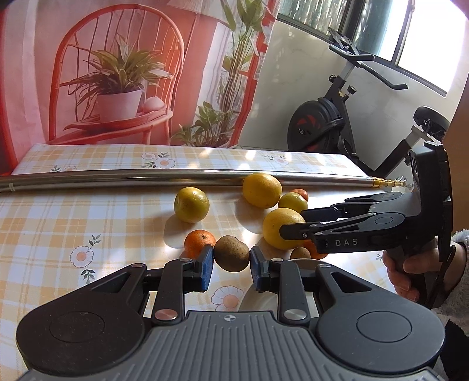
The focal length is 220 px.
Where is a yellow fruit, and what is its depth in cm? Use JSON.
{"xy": [261, 188], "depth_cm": 32.4}
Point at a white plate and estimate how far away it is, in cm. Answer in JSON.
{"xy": [249, 302], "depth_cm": 19.9}
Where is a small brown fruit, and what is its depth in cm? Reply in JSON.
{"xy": [298, 253], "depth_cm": 26.8}
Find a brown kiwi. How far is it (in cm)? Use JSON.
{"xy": [230, 251], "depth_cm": 14.2}
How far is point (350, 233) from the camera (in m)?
0.163
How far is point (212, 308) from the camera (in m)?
0.209
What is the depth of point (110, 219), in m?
0.260
